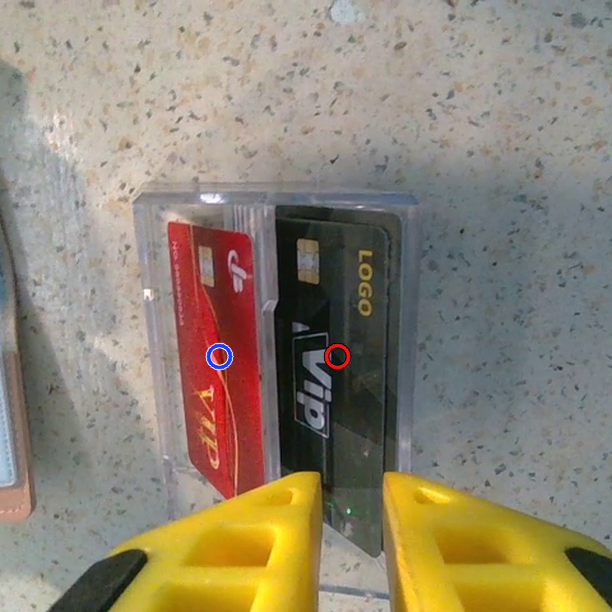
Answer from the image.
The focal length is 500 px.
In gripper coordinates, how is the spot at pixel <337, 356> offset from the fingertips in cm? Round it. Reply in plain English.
Roughly 0 centimeters to the left, 1 centimeter up and 4 centimeters forward.

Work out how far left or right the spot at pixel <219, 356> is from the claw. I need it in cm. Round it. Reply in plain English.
Estimate: 4 centimeters to the left.

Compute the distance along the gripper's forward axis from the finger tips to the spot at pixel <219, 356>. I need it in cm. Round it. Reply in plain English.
That'd be 5 centimeters.

